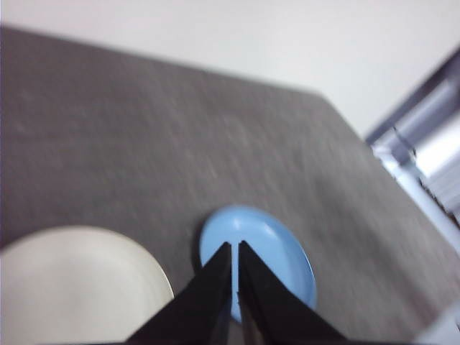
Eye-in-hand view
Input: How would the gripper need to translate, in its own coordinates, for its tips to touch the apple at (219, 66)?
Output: Can't see any apple.
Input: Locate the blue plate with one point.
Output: (277, 251)
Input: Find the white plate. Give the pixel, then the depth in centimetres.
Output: (75, 284), 36.7 centimeters
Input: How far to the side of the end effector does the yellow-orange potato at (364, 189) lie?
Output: Can't see any yellow-orange potato.
